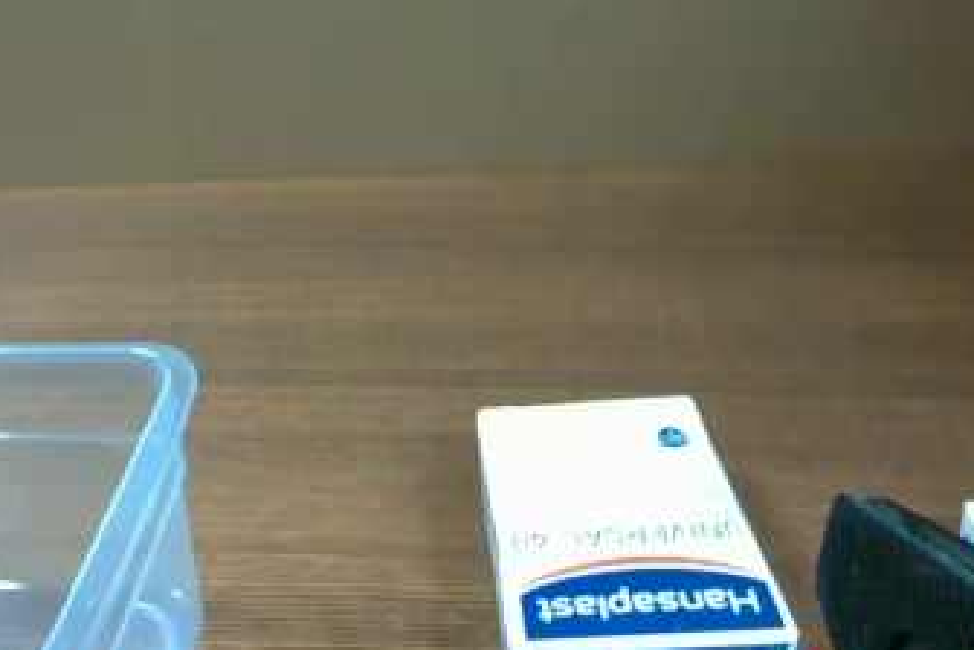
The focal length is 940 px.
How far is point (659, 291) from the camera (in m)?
0.490
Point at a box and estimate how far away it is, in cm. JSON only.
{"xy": [630, 573], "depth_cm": 27.9}
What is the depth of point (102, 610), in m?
0.198
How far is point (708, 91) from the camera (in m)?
0.604
